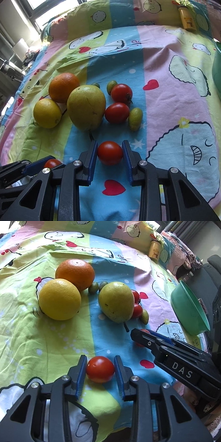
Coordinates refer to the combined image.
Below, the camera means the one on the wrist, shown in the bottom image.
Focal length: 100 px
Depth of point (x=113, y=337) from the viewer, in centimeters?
About 15.4 centimeters from the camera.

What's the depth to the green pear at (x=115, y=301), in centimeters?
Close to 13.2 centimeters.

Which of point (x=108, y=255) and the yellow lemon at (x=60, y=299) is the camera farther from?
I think point (x=108, y=255).

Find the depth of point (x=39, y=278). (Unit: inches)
Maybe 4.4 inches.

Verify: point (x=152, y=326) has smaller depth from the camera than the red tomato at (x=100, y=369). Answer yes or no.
No.

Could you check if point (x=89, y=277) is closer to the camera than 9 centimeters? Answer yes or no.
No.

